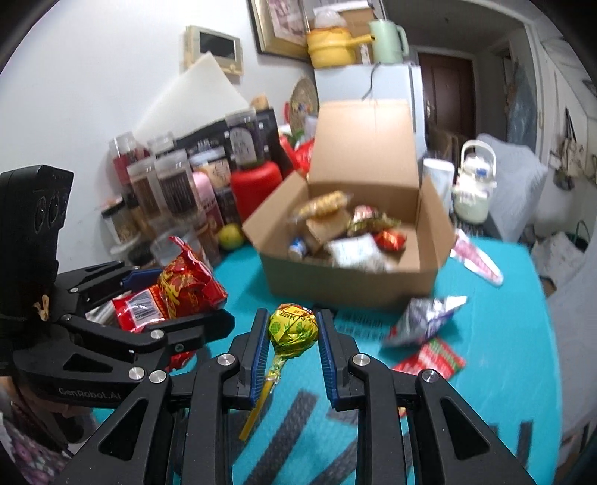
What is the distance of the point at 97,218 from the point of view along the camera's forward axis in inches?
13.30

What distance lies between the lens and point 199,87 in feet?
1.472

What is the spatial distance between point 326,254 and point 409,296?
0.175 meters

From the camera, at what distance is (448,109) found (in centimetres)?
243.6

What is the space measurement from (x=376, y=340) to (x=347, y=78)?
3.516 ft

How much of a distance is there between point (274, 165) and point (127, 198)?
312 mm

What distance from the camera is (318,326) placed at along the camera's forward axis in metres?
0.106

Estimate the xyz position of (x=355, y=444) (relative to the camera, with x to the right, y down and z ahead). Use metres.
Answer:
(0.060, 0.188, 0.163)

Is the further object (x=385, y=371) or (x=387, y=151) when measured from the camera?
(x=387, y=151)

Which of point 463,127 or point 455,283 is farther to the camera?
point 463,127

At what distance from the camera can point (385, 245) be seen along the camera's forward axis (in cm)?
37.1

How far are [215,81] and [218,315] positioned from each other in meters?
0.658

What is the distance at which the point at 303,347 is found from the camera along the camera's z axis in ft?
0.350

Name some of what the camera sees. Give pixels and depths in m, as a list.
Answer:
- yellow-wrapped lollipop [293, 325]: 0.106 m

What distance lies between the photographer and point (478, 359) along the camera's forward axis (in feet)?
0.641

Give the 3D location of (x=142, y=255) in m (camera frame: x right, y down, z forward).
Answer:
(-0.255, 0.001, 0.327)

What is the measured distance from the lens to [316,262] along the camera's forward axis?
0.885ft

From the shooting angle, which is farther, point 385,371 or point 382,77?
point 382,77
